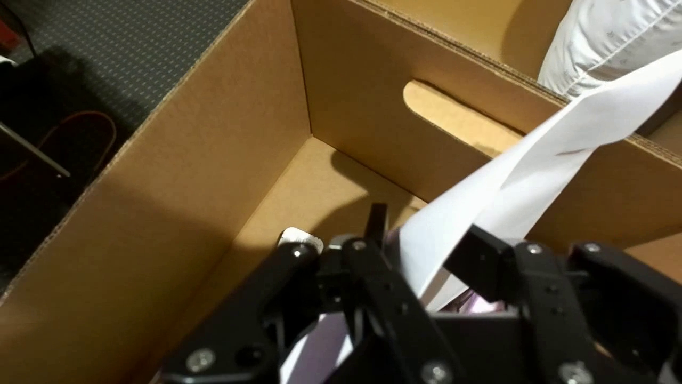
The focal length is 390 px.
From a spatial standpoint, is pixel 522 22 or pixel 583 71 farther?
pixel 522 22

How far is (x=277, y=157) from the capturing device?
1.455 ft

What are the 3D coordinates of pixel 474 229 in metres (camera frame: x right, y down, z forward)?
(0.047, 0.013, 0.141)

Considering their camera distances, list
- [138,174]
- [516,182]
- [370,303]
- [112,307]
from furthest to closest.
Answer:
[112,307]
[138,174]
[516,182]
[370,303]

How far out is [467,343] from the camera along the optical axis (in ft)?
0.287

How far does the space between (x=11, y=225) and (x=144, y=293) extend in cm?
96.5

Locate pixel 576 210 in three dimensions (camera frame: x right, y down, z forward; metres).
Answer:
(0.185, 0.014, 0.311)

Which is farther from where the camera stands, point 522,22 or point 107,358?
point 522,22

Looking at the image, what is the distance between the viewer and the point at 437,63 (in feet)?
0.855

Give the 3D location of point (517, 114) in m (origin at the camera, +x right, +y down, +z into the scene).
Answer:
(0.116, -0.052, 0.262)

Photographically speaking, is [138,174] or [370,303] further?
[138,174]

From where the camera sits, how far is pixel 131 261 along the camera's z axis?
0.270 m

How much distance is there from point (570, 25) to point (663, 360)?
510mm

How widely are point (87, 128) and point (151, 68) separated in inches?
10.55

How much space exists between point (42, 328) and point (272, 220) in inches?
10.57

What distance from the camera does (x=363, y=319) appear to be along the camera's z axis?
0.341 ft

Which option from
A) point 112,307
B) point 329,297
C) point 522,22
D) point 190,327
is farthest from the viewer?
point 522,22

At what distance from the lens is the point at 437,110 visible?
289 millimetres

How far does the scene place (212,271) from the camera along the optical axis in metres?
0.445

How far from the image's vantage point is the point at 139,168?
225mm

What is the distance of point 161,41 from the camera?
1289mm

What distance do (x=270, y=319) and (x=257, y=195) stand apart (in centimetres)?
36.7

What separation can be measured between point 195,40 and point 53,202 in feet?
2.144
